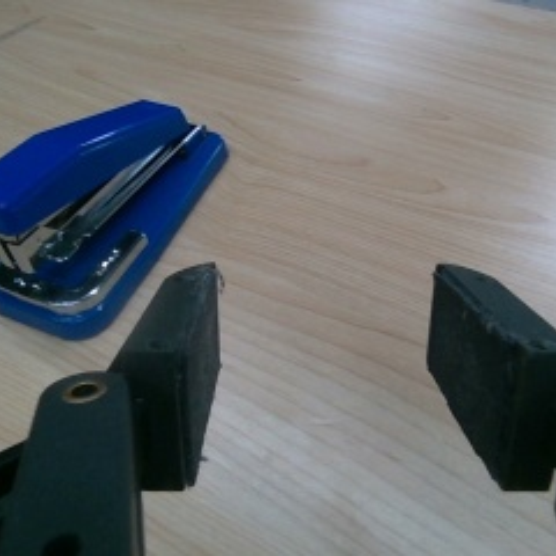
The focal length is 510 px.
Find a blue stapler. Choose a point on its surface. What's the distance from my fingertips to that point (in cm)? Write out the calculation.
Where the fingertips would meet: pixel (326, 307), depth ~ 11.2 cm
Blue stapler: pixel (79, 202), depth ~ 20.2 cm
Ahead = object depth - fingertip depth = 20.2 - 11.2 = 9.0 cm
Right of the fingertips ~ -9.2 cm
Down from the fingertips ~ -3.7 cm
Straight-line distance = sqrt(ahead**2 + right**2 + down**2) = sqrt(9.0**2 + (-9.2)**2 + (-3.7)**2) = 13.4 cm
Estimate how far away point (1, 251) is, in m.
0.19
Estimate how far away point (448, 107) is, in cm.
30.5
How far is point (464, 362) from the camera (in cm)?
8.8
